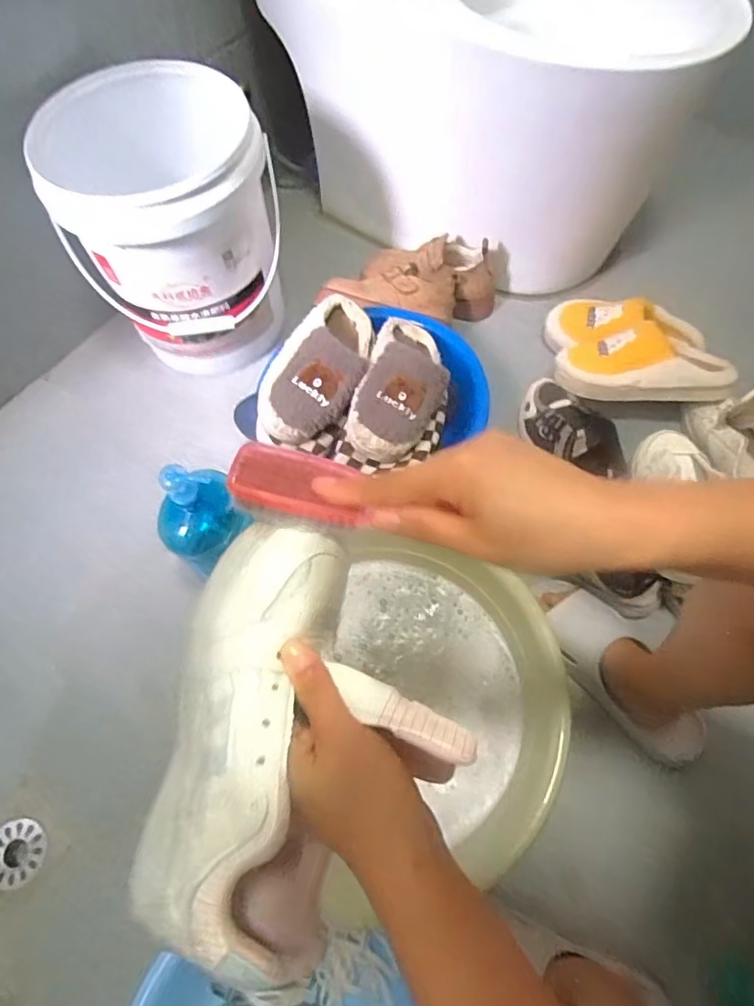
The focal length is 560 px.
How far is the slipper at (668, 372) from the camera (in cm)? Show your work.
Edges: (554, 365), (734, 367)
True size across the line of sight ≈ 27.0 cm
Apparent size = √((734 - 554)² + (367 - 365)²) = 180 px
Depth = focal length · true size / apparent size = 560 · 27.0 / 180 = 84.0 cm
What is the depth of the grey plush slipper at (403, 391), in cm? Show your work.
Edges: (420, 326), (366, 461)
True size across the line of sight ≈ 19.8 cm
Apparent size = √((420 - 366)² + (461 - 326)²) = 145 px
Depth = focal length · true size / apparent size = 560 · 19.8 / 145 = 76.5 cm
